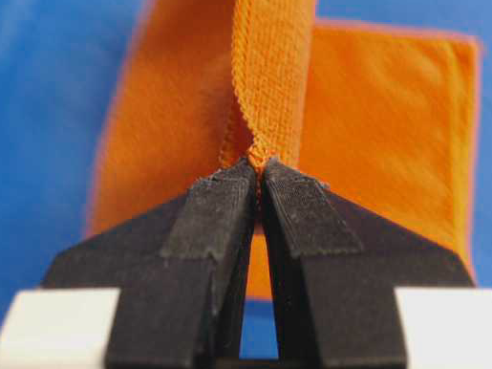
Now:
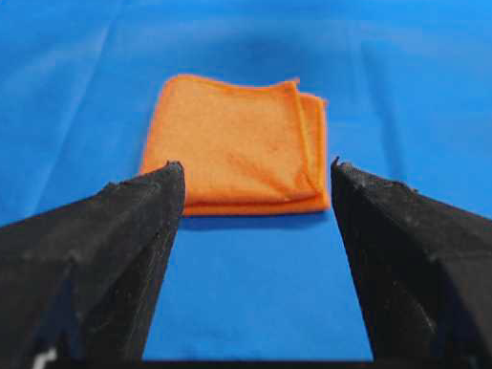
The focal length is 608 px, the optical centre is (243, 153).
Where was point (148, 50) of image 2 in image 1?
out of view
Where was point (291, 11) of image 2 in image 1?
out of view
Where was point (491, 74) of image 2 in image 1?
out of view
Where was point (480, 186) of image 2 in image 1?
out of view
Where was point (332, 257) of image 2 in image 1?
out of view
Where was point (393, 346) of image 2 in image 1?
on the gripper
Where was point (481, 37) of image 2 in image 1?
out of view
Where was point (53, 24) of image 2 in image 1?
out of view
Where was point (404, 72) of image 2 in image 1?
out of view
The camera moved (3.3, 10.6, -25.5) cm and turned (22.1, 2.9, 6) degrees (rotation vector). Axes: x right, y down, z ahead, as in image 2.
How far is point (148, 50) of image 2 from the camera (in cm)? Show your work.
Match in image 1: out of view, so can't triangulate
Depth by eye ~ 63.9 cm
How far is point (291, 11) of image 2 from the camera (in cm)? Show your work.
Match in image 1: out of view, so can't triangulate
Depth by eye ~ 68.7 cm
